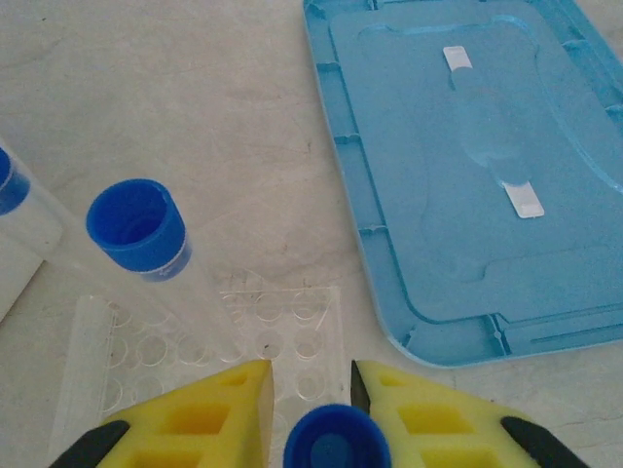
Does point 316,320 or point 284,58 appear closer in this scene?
point 316,320

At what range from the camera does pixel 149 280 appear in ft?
0.257

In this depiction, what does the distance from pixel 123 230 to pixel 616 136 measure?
0.353m

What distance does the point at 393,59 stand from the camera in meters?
0.316

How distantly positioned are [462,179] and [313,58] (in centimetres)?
15.4

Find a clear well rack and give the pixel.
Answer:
(248, 336)

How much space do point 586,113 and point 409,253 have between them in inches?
7.71

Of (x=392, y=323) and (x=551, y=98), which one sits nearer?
(x=392, y=323)

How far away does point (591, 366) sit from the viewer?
220 millimetres

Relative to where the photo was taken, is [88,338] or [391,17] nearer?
[88,338]

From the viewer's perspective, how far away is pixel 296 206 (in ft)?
0.848

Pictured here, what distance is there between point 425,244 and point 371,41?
0.191 meters

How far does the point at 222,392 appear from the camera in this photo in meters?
0.073

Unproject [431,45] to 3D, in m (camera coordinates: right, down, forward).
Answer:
(0.107, -0.163, 0.325)

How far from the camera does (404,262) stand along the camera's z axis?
0.237 m

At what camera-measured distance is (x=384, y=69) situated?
0.310 metres

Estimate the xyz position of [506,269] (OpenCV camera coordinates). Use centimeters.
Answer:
(12.5, 2.1, 23.7)

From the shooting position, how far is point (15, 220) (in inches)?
3.60

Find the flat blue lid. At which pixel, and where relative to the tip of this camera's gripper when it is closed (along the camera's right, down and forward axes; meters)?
[477,166], offset (0.120, -0.084, 0.179)
